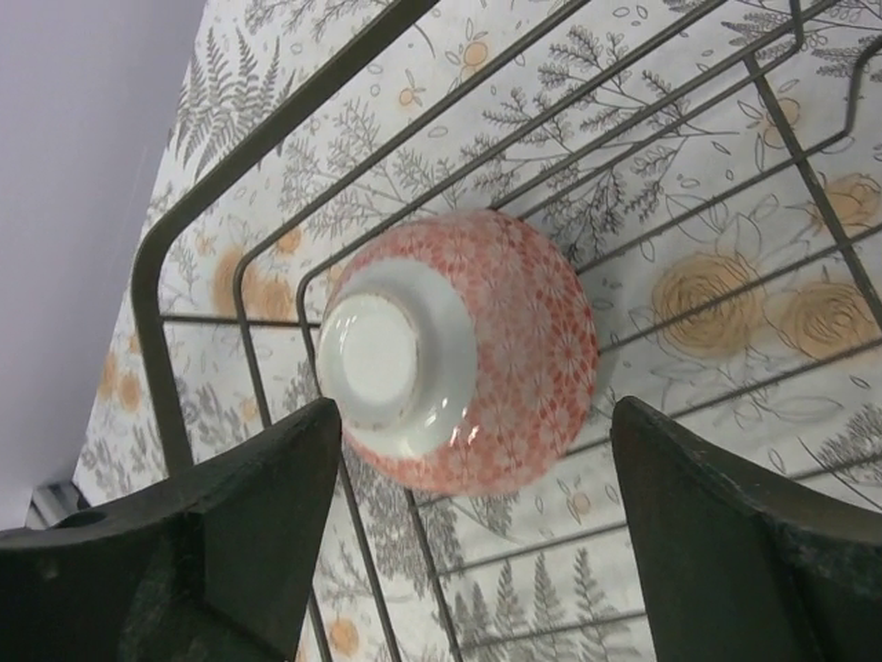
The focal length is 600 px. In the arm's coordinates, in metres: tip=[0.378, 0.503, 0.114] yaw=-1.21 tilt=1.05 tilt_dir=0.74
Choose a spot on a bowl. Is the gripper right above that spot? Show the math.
Bowl: pixel (473, 442)
Where the gripper would land: (584, 400)
Gap right in the image ≈ -0.026 m
Gap up in the image ≈ -0.014 m
Image right, in the arm's axes = (cos(yaw), sin(yaw)) = (cos(-1.21), sin(-1.21)) = (0.353, -0.936)
Image up, in the arm's axes = (-sin(yaw), cos(yaw)) = (0.936, 0.353)
Move = gap right · image right + gap up · image up = -0.026 · (0.353, -0.936) + (-0.014) · (0.936, 0.353) = (-0.022, 0.019) m
Goal = tip + move = (0.378, 0.503) + (-0.022, 0.019) = (0.356, 0.522) m
Length of the move = √((-0.022)² + 0.019²) = 0.029 m
Lined up (within 0.02 m)? 0.029 ≥ 0.02, so no
